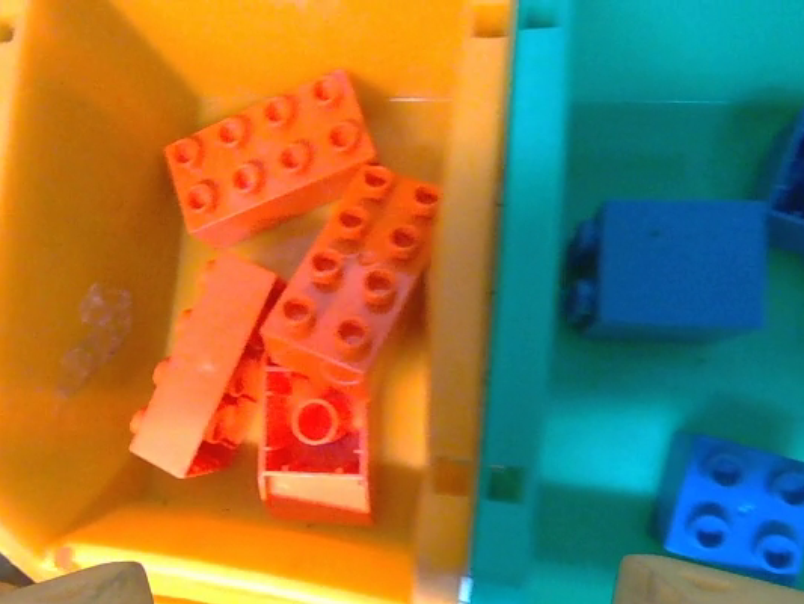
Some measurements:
Input: In this gripper-camera view, which is farther from the fingertips: the blue brick @ (x=735, y=509) or the orange brick @ (x=278, y=159)?
Output: the orange brick
Input: Which direction on screen, down or up, brings the orange-yellow container @ (x=94, y=82) to the blue brick @ (x=735, y=509)?
Output: down
Input: Would a 7 cm forward shift leave the gripper's fingertips short of the orange-yellow container @ (x=94, y=82)? True or false?
Output: true
Input: To close up the space between the gripper and the orange-yellow container @ (x=94, y=82), which way should the gripper move sideways?
Output: left
Input: I'm trying to figure out the layout here. Is the green container @ (x=647, y=98) on the left or the right of the orange-yellow container @ (x=94, y=82) in the photo?
Output: right
Input: In the image, should the green container @ (x=647, y=98) move up or down to reach the blue brick @ (x=735, y=509)?
Output: down
